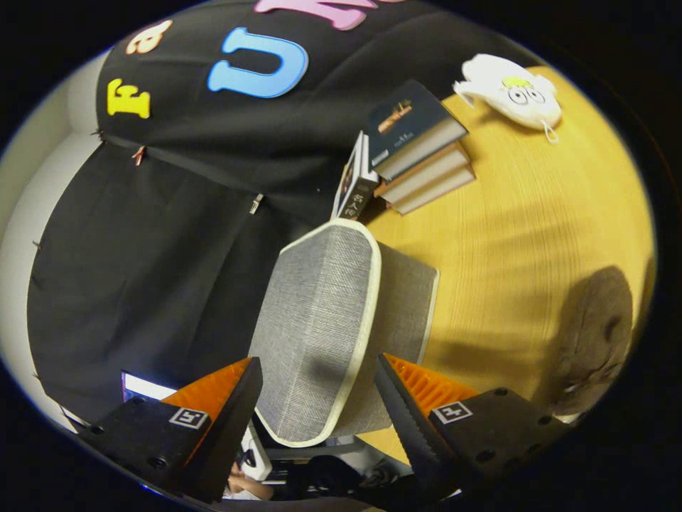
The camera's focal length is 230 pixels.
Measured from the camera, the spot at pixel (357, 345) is 19 centimetres away.
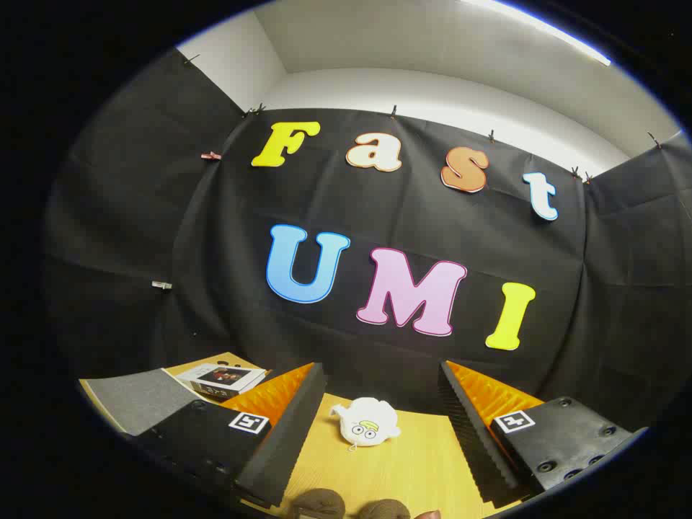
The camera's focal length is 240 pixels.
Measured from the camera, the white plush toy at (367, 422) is 44 centimetres away.
